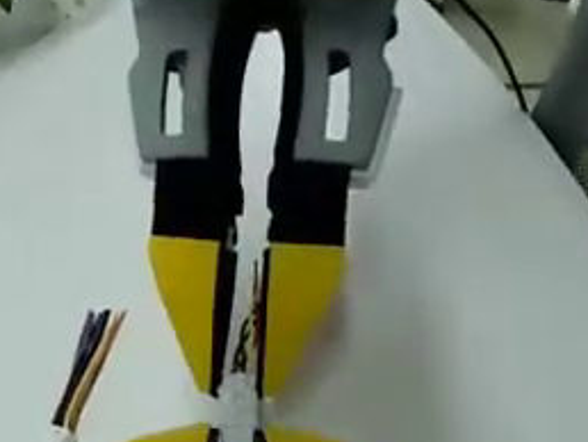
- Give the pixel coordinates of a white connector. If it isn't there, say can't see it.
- (238, 420)
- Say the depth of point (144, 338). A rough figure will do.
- It's about 194 millimeters away.
